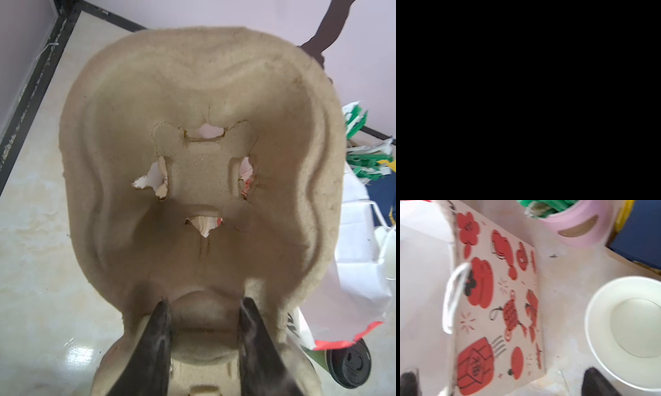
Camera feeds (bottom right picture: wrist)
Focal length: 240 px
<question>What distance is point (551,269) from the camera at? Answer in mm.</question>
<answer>447 millimetres</answer>
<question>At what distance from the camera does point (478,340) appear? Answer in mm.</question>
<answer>277 millimetres</answer>
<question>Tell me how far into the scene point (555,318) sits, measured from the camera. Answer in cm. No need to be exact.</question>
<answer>44 centimetres</answer>
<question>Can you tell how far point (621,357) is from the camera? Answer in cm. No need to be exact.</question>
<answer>29 centimetres</answer>
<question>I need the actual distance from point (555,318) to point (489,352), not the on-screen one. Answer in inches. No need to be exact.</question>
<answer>7 inches</answer>
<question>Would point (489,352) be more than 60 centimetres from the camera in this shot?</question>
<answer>no</answer>
